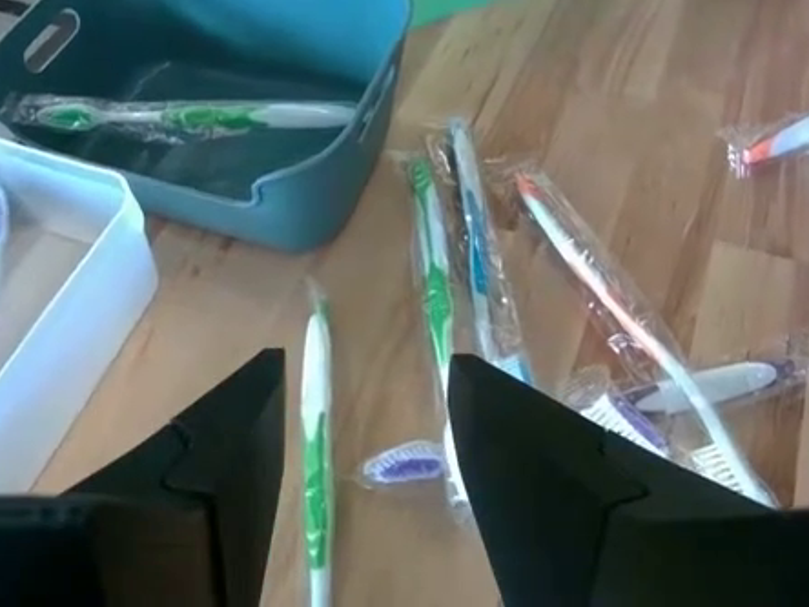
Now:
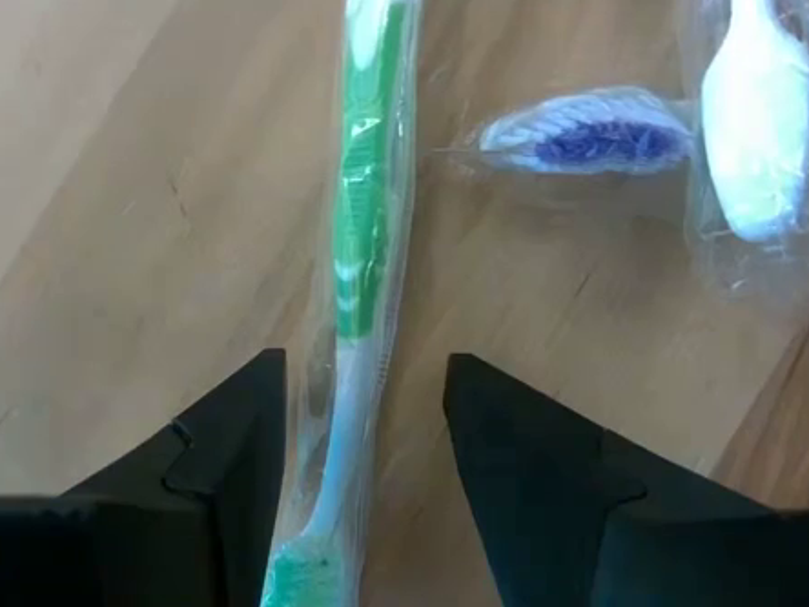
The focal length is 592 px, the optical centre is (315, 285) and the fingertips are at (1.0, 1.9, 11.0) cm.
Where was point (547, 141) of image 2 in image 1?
[386, 470]
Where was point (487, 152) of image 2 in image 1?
[365, 475]
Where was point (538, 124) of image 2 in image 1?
[382, 462]
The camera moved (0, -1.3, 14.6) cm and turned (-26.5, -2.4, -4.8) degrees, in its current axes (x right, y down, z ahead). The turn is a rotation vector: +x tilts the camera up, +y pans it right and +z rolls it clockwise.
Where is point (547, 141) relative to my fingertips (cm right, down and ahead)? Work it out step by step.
In image 1: (386, 470)
Lens distortion: small
Without the rotation = (386, 470) rotated by (26.5, 2.4, 4.8) degrees = (405, 196)
Shift in x = 405 - 547 = -142 px
Pixels from centre = 405 - 315 = 90 px
Depth = (focal length * move right - pixels from centre * move ahead) / shift = (592 * 0 - 90 * 14.6) / (-142) = (0 - 1314) / (-142) = -1314 / (-142) = 9.3 cm
Right of the camera = (x - centre x) * depth / focal length = (547 - 315) * 9.3 / 592 = 3.6 cm
Down from the camera = (y - centre y) * depth / focal length = (141 - 285) * 9.3 / 592 = -2.3 cm
From the fingertips = (right, down, depth) - fingertips = (3.6, -2.3, 9.3) - (1.0, 1.9, 11.0) = (2.6, -4.2, -1.7) cm
Between the fingers? no
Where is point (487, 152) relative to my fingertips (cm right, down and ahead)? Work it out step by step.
In image 1: (365, 475)
Lens distortion: small
Without the rotation = (365, 475) rotated by (26.5, 2.4, 4.8) degrees = (384, 199)
Shift in x = 384 - 487 = -103 px
Pixels from centre = 384 - 315 = 69 px
Depth = (focal length * move right - pixels from centre * move ahead) / shift = (592 * 0 - 69 * 14.6) / (-103) = (0 - 1007.4) / (-103) = -1007.4 / (-103) = 9.8 cm
Right of the camera = (x - centre x) * depth / focal length = (487 - 315) * 9.8 / 592 = 2.8 cm
Down from the camera = (y - centre y) * depth / focal length = (152 - 285) * 9.8 / 592 = -2.2 cm
From the fingertips = (right, down, depth) - fingertips = (2.8, -2.2, 9.8) - (1.0, 1.9, 11.0) = (1.8, -4.1, -1.2) cm
Between the fingers? no
